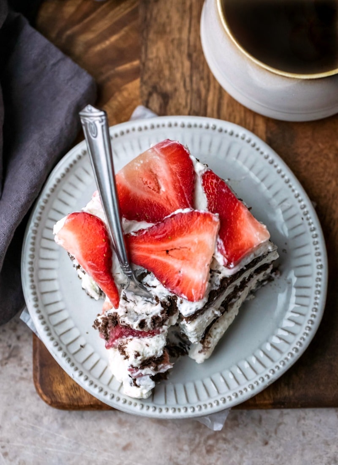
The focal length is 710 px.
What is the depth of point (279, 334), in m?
0.430
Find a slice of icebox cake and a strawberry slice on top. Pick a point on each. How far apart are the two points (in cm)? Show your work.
Slice of icebox cake: pixel (167, 262), depth ≈ 37.6 cm
Strawberry slice on top: pixel (232, 221), depth ≈ 37.9 cm
Difference across the image ≈ 4.1 cm
Depth difference = 37.9 − 37.6 = 0.3 cm
Straight-line distance = √(difference across the image² + depth difference²) = √(4.1² + 0.3²) = 4.1 cm
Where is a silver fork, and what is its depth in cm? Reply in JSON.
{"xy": [108, 187], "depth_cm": 34.6}
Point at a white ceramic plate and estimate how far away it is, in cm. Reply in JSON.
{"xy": [256, 318], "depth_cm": 43.5}
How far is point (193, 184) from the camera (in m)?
0.385
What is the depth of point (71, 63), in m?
0.452
